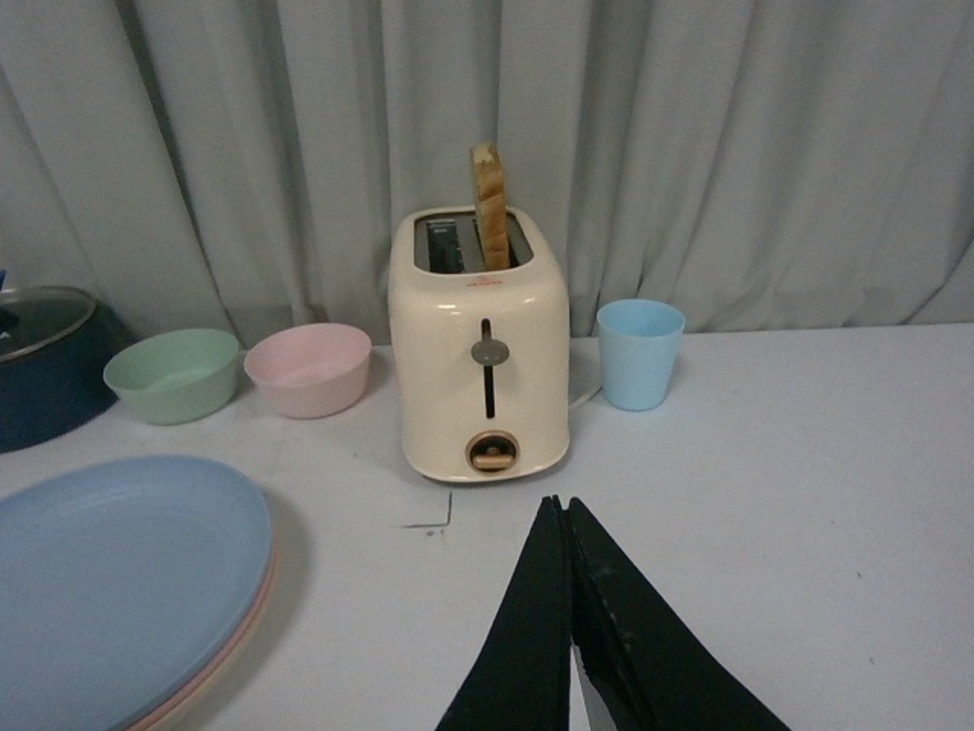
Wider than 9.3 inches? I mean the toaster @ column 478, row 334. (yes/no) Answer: no
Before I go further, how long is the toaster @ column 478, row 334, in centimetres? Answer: 19.0 centimetres
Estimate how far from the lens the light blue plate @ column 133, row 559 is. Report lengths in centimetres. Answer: 40.7 centimetres
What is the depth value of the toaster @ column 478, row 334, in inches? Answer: 15.7 inches
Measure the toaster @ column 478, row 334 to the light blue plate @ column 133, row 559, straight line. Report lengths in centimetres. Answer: 28.0 centimetres
